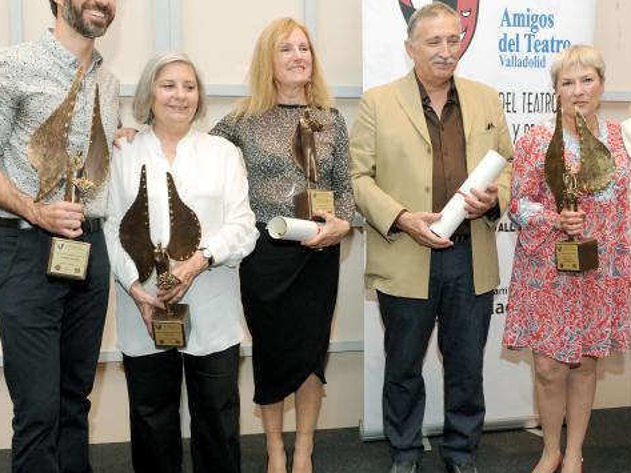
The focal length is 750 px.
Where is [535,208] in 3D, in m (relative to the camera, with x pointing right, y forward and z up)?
(0.75, 2.55, 0.09)

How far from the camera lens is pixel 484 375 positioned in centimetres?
334

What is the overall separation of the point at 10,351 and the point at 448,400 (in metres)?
1.51

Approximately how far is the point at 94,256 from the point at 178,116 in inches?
19.3

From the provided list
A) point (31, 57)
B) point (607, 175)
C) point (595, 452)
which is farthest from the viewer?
point (595, 452)

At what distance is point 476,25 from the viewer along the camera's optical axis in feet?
10.5

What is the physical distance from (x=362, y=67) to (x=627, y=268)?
1.43m

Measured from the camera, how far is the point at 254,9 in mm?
3318

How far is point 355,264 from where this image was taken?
11.4ft

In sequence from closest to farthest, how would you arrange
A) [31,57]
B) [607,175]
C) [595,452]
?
[31,57] → [607,175] → [595,452]

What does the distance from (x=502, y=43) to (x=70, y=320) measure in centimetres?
209

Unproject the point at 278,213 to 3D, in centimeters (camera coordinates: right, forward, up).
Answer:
(-12, 252, 7)

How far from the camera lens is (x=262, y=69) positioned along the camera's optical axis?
8.31ft

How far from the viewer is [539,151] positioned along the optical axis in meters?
2.57

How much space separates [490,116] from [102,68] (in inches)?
51.5

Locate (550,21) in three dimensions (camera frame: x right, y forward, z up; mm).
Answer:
(1004, 3240, 915)

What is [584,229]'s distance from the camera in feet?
8.26

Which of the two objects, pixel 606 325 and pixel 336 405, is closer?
pixel 606 325

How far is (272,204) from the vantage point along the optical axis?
2.52 metres

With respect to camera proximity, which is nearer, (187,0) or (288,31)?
(288,31)

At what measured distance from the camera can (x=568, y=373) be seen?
273cm

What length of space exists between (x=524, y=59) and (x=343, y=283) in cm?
126

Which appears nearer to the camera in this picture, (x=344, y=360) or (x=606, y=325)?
(x=606, y=325)
